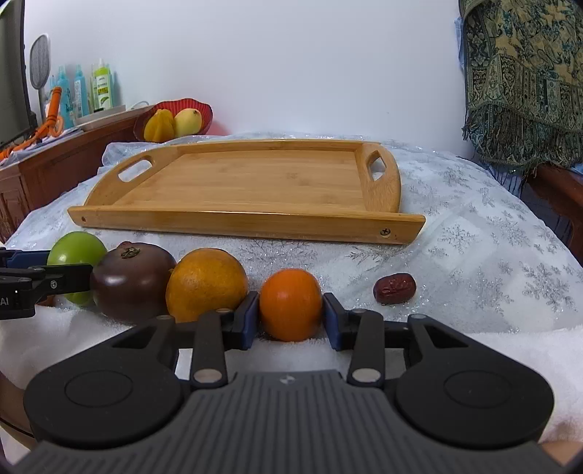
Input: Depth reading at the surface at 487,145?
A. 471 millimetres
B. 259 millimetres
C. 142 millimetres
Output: A.
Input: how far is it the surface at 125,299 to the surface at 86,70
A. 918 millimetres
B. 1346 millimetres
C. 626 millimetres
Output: A.
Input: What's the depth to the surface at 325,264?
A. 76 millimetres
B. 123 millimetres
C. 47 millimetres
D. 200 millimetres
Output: D.
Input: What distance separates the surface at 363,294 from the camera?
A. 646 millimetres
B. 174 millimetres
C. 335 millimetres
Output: B.
